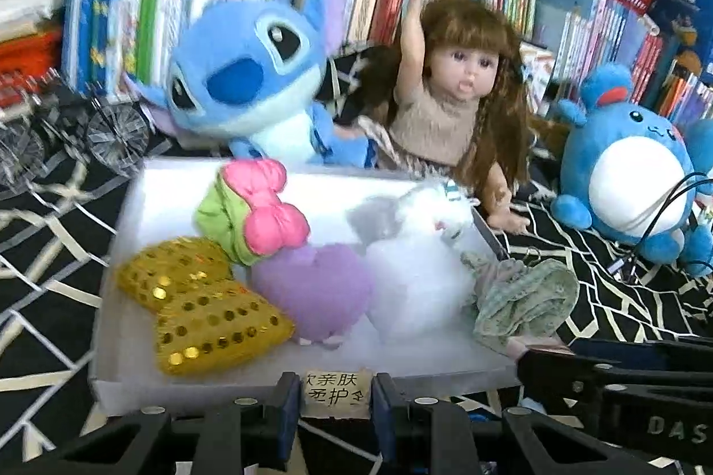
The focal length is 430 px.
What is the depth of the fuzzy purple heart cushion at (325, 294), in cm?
28.5
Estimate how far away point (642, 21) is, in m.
0.464
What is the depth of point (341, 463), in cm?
21.4
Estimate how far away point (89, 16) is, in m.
0.300
